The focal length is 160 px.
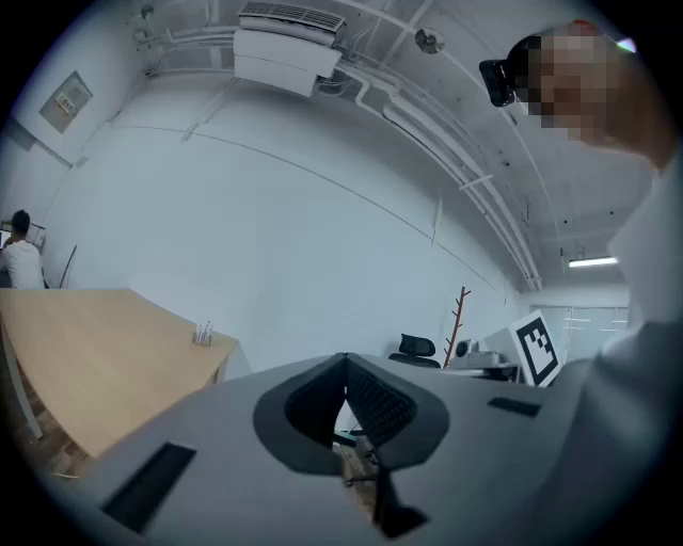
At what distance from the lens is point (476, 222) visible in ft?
6.695

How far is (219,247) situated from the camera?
3.068 feet

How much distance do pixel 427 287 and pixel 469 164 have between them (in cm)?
135.0

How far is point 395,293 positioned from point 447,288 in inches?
31.56

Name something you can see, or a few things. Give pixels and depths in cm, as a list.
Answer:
- holder [201,333]: 68.2 cm
- coat rack [458,320]: 138.5 cm

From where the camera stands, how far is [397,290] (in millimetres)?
1412

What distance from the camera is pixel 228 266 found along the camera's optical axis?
37.62 inches

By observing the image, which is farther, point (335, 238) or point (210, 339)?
point (335, 238)

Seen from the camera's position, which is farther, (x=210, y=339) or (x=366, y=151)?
(x=366, y=151)

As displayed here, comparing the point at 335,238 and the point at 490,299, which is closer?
the point at 335,238

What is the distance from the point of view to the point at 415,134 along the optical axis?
1114 mm

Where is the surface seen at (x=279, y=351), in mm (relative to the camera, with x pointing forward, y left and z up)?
(1048, 451, -558)

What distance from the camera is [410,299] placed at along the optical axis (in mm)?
1463

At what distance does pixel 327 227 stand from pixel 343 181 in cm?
45.6

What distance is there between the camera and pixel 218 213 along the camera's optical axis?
3.065ft

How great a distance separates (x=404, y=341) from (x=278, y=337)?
95.4cm

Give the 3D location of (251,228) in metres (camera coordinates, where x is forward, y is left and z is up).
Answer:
(1.017, 0.632, 0.316)

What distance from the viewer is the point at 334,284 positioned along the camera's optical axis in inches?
47.71
